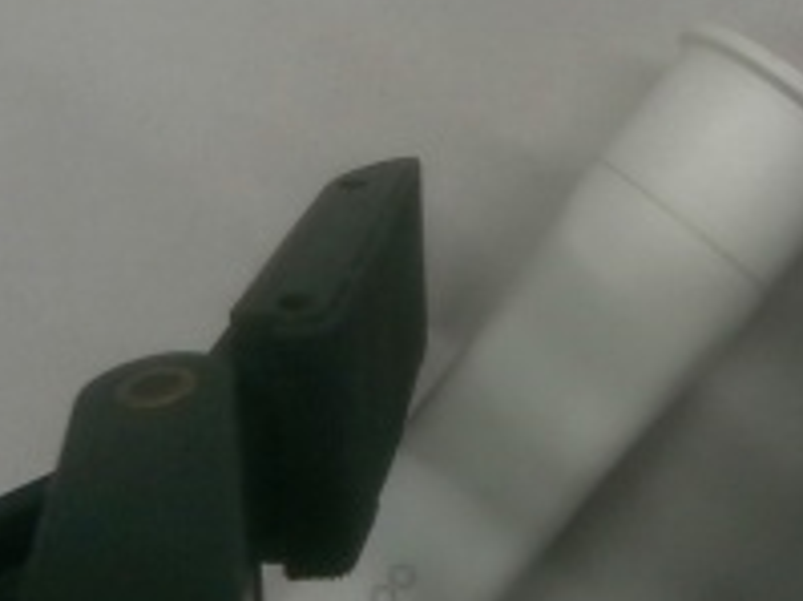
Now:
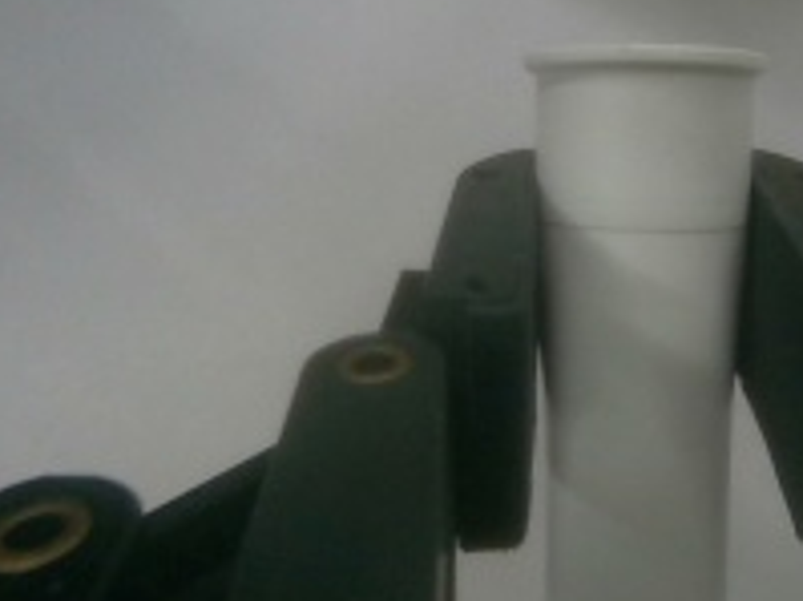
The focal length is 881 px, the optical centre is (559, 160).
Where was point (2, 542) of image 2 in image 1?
on the gripper
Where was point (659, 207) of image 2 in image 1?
moved
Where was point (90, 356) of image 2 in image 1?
out of view
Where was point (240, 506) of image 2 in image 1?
on the gripper
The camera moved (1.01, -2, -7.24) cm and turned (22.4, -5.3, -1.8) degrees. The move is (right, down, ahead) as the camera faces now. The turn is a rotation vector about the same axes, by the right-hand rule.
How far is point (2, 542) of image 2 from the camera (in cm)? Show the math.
Same point in image 1: it moves with the camera, so can't triangulate
Depth ≈ 5.5 cm
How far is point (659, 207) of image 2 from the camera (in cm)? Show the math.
Same point in image 1: it moved, so can't triangulate
Depth ≈ 7.8 cm
